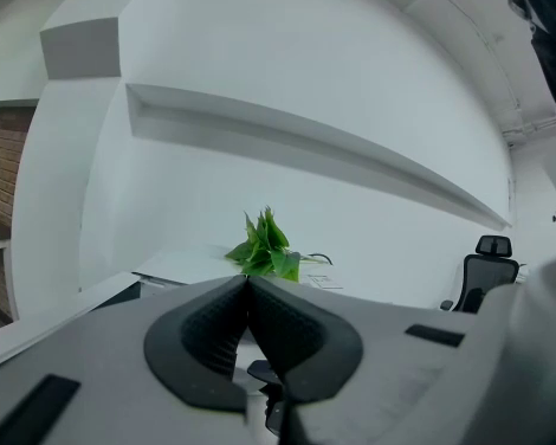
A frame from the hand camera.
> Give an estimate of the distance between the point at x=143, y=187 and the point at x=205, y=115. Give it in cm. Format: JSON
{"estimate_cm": 37.6}
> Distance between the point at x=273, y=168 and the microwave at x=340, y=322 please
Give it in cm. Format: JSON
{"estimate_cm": null}
